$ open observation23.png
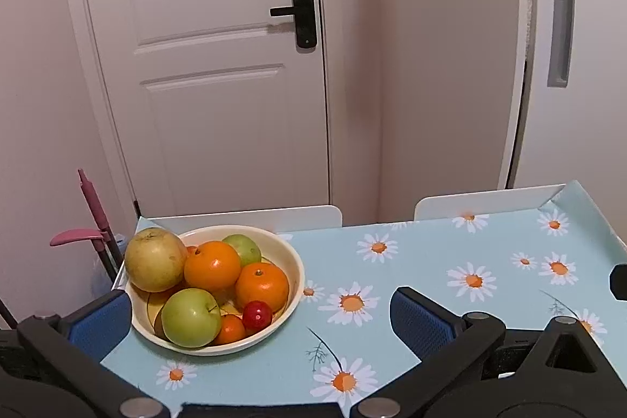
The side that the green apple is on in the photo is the left.
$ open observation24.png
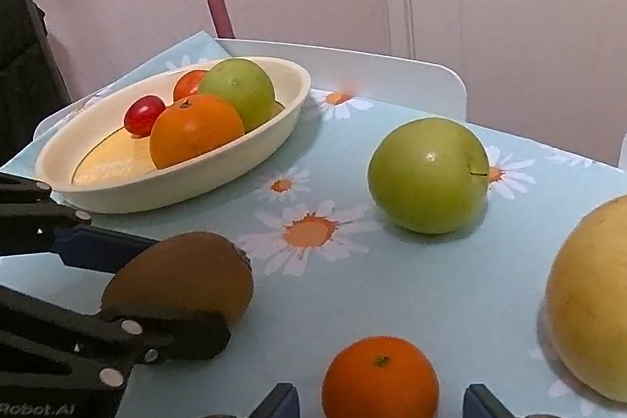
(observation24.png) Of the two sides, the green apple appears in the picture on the right.
